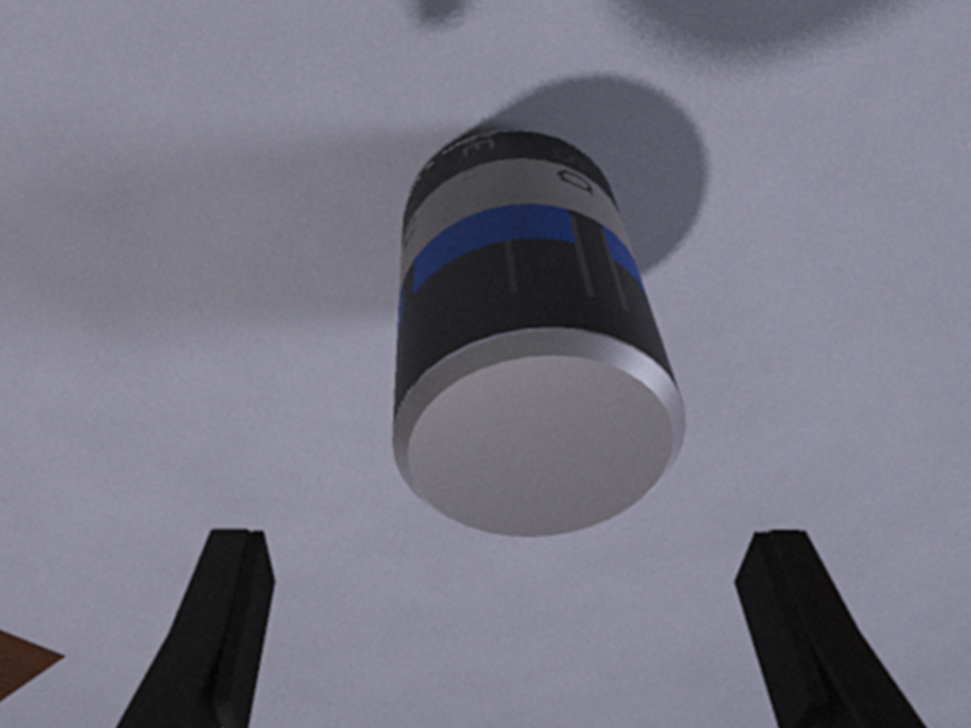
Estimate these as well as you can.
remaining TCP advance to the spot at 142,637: 16.8 cm
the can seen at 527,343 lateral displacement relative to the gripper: 0.8 cm right
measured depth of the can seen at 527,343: 18.4 cm
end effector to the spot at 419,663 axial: 17.0 cm
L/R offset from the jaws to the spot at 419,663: 2.9 cm left
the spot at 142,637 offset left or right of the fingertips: 18.2 cm left
